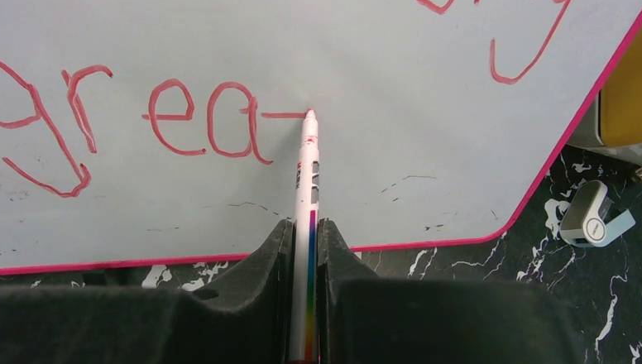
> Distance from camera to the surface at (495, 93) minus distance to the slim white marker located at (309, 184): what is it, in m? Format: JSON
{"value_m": 0.043}
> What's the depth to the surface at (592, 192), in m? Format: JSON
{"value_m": 0.338}
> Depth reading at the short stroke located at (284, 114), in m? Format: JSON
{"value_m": 0.190}
